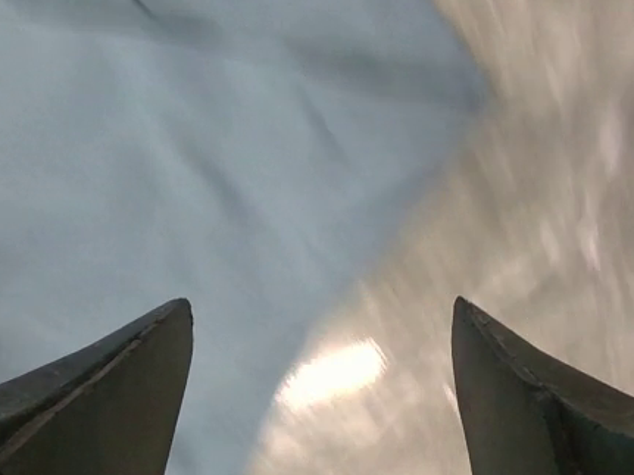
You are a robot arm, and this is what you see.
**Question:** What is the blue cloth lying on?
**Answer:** The blue cloth is lying on a shiny beige-brown surface.

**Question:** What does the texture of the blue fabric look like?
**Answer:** The blue fabric looks soft, with some wrinkles and creases.

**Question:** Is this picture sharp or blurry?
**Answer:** The picture is blurry, especially across the background.

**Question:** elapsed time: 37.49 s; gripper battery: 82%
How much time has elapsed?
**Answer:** 37.49 s

**Question:** Looking at this photo, what's the depth of the surface at (478, 236)? No need to be exact. Answer in a sentence.
**Answer:** In camera coordinates, the surface at (478, 236) has a depth of 0.24 m.

**Question:** Tell me the distance between the camera and the surface at (530, 399). No need to be exact. Answer in a sentence.
**Answer:** The surface at (530, 399) is at a depth of 0.08 m.

**Question:** How far are the surface at (572, 180) and the spot @ (78, 159) from each other? No need to be exact. Answer in a sentence.
**Answer:** From the surface at (572, 180) to the spot @ (78, 159) it is 0.21 m.

